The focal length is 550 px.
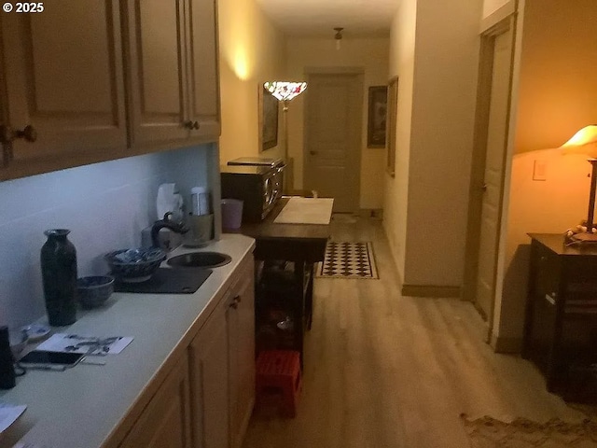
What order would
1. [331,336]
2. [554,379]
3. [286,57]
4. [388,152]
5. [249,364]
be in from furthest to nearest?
[286,57]
[388,152]
[331,336]
[554,379]
[249,364]

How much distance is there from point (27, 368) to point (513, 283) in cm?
293

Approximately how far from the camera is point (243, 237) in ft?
8.96

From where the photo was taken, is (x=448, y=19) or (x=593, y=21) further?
(x=448, y=19)

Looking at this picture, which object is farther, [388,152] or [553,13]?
[388,152]

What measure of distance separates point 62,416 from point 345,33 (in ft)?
22.4

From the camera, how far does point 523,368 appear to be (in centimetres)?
331

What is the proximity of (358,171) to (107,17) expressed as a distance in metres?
6.78

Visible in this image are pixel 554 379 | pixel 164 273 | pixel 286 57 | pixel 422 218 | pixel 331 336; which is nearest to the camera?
pixel 164 273

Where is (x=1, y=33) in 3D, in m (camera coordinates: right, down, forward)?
(-0.53, -0.34, 0.96)

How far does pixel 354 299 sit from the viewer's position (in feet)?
14.9

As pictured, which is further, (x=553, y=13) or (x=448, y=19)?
(x=448, y=19)

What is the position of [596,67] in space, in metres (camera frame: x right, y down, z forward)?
(1.73, -0.91, 3.17)

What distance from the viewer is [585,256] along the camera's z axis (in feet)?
9.33

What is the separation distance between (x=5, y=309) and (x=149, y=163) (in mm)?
1097

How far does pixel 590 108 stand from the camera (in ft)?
10.5

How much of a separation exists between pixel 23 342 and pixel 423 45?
3690mm

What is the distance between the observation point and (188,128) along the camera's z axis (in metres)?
2.04

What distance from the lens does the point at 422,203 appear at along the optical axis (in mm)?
4473

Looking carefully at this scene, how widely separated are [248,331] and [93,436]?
4.86 feet

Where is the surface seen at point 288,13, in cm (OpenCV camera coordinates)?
(-10, -225, 583)

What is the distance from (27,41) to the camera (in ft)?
3.41

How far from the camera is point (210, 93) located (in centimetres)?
235
